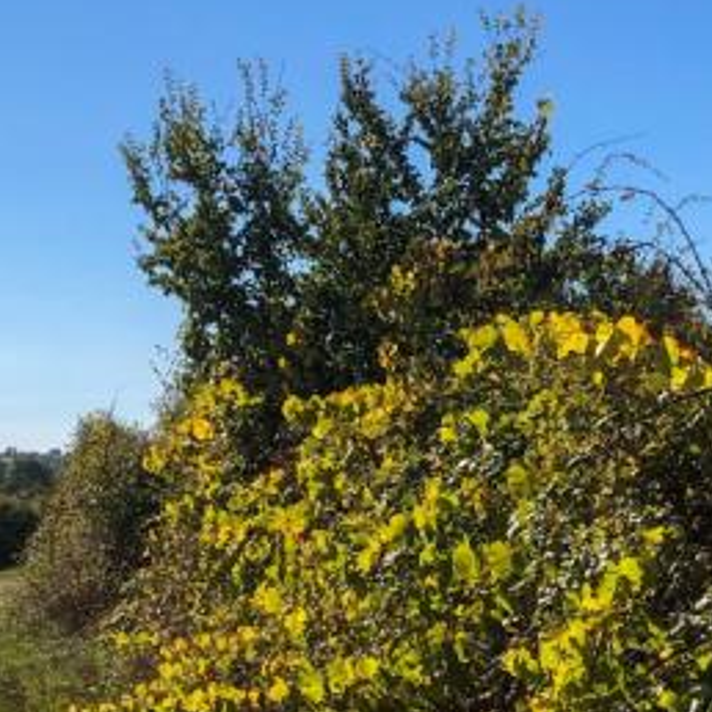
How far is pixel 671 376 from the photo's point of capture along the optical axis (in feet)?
13.4

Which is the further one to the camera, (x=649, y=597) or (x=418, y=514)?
(x=418, y=514)

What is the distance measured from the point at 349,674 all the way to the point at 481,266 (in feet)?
14.3

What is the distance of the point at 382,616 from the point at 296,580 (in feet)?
3.71

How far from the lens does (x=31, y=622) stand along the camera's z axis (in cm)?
2246

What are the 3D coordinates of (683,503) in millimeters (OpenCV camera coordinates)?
(1031, 467, 4224)

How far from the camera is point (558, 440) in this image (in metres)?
4.54

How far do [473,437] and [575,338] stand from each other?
1.13 metres

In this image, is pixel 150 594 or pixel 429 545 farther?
pixel 150 594

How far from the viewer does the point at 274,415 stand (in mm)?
13628

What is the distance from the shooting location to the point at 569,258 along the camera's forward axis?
364 inches

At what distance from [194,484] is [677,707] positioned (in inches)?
310

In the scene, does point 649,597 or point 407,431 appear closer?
point 649,597

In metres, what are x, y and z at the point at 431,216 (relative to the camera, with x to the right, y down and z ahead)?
(0.80, -1.44, 14.29)

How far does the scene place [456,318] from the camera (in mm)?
8479

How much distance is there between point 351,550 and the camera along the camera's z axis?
5536mm

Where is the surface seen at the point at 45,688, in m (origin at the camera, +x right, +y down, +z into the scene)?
(-3.51, 3.77, 15.21)

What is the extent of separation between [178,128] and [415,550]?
1118 centimetres

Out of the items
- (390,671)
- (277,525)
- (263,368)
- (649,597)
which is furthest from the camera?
(263,368)

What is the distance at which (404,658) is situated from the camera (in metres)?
4.58

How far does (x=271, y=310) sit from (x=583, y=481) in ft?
35.2

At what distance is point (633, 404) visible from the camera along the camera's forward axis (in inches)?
168

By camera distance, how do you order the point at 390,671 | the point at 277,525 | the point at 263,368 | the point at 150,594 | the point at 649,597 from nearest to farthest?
the point at 649,597, the point at 390,671, the point at 277,525, the point at 150,594, the point at 263,368
